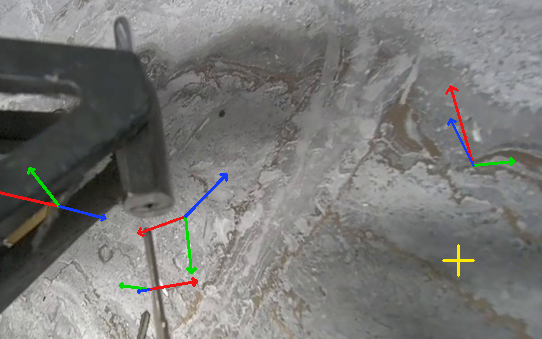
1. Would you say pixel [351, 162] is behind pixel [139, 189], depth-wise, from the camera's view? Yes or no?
yes
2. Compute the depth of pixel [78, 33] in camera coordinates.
approx. 31.8 cm
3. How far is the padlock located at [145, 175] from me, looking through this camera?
approx. 7.4 cm
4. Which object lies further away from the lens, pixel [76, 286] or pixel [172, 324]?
pixel [76, 286]
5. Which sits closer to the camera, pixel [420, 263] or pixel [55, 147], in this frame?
pixel [55, 147]
